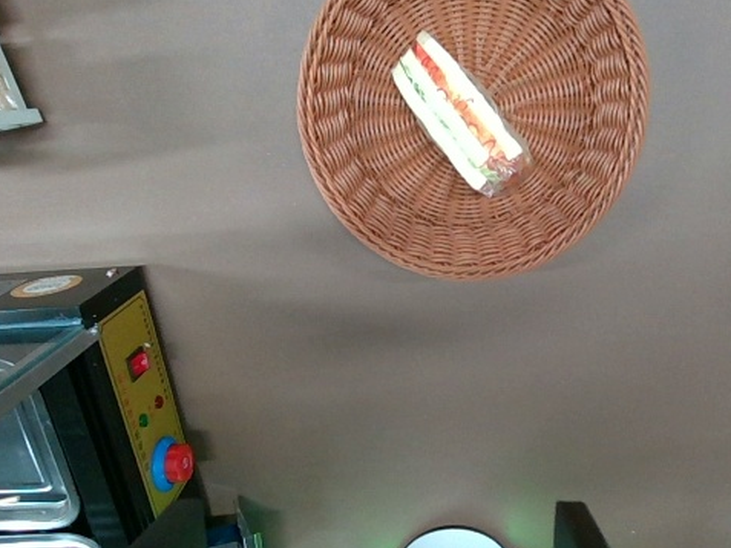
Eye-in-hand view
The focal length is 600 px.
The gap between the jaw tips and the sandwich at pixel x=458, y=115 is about 36 centimeters.
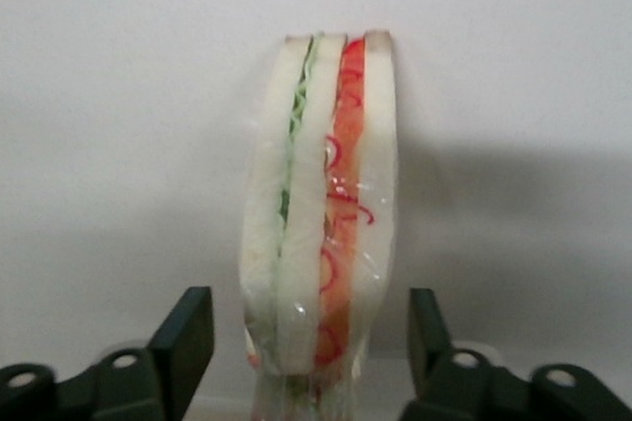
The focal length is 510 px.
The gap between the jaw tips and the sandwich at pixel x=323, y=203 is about 3 centimeters.
